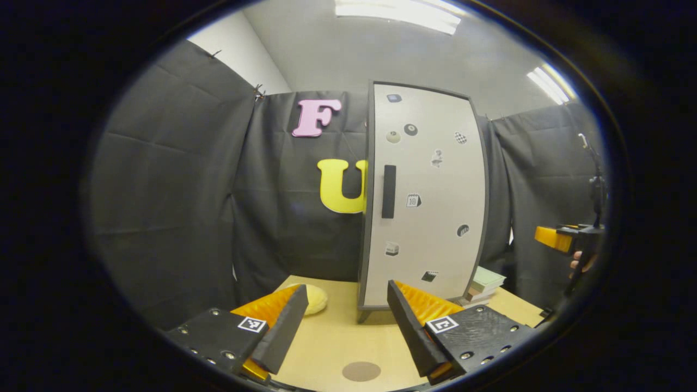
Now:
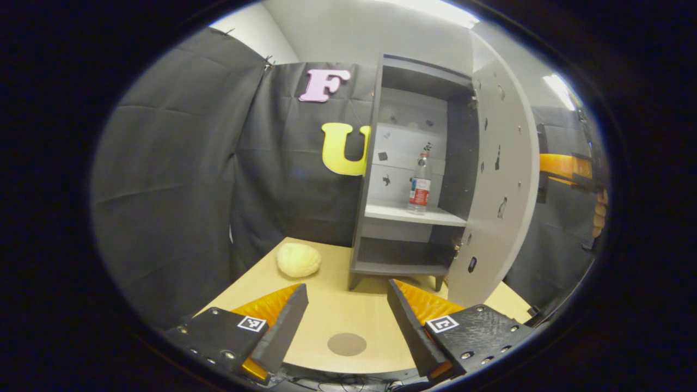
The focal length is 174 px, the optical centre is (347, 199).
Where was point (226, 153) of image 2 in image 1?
[223, 193]
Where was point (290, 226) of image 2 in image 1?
[293, 265]
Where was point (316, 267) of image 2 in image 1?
[323, 305]
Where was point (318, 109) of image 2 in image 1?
[312, 144]
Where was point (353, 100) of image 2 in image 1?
[346, 133]
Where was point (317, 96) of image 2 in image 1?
[309, 130]
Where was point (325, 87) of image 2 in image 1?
[317, 120]
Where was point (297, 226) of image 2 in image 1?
[300, 265]
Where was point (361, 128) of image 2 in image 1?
[357, 163]
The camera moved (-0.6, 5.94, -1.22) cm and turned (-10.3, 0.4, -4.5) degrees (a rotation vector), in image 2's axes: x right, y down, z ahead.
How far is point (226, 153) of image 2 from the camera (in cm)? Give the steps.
Match in image 1: (223, 193)
Lens distortion: too large to triangulate
Depth ≈ 75.8 cm
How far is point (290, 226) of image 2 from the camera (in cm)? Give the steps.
Match in image 1: (293, 265)
Lens distortion: too large to triangulate
Depth ≈ 94.4 cm
